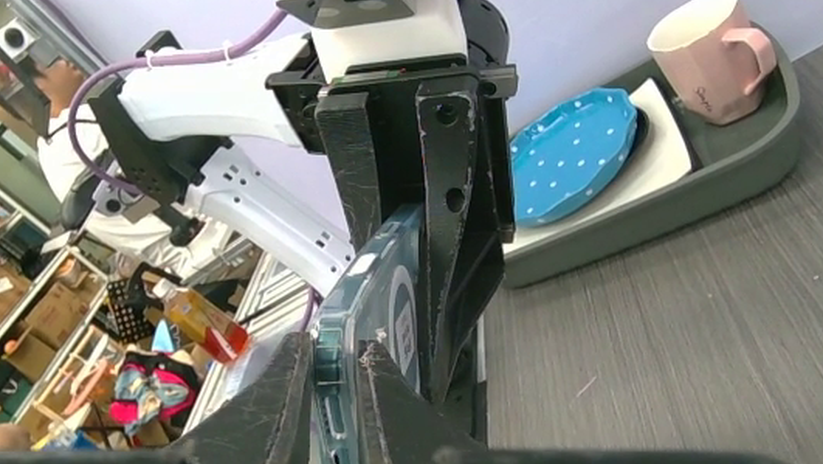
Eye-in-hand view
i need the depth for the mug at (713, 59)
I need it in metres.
0.563 metres or so.
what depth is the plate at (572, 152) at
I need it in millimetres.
Around 679 millimetres.
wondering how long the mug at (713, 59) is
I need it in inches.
Somewhere around 4.9 inches.
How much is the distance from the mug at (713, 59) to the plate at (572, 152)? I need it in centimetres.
The distance is about 16.0 centimetres.
